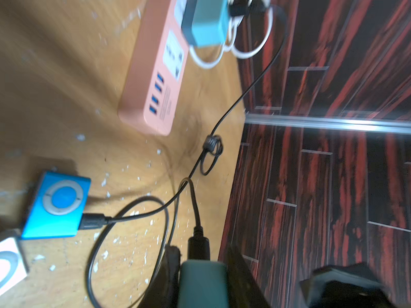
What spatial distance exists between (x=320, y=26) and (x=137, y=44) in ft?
1.55

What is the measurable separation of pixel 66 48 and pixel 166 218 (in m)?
0.23

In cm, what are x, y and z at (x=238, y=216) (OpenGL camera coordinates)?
(13.8, -24.6, -73.0)

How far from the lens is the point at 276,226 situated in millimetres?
684

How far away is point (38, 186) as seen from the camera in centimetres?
10.9

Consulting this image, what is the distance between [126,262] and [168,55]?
22.1 cm

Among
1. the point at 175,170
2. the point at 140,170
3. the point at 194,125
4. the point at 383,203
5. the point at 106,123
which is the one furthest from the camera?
the point at 383,203

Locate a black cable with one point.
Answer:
(93, 221)

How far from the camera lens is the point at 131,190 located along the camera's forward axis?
7.60 inches

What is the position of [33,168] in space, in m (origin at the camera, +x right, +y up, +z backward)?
(-0.111, -0.009, -0.108)

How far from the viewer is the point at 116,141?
165mm

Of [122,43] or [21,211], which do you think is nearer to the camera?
[21,211]

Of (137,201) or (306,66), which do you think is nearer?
(137,201)

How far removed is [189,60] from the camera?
27.3cm

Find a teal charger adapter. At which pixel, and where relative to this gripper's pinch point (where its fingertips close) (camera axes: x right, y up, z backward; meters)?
[202, 285], offset (0.002, 0.000, 0.023)

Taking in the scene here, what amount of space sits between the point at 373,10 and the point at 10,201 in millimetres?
635

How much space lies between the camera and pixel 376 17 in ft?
1.29

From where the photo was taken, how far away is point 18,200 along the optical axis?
4.06 inches

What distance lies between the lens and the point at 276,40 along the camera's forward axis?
489 mm
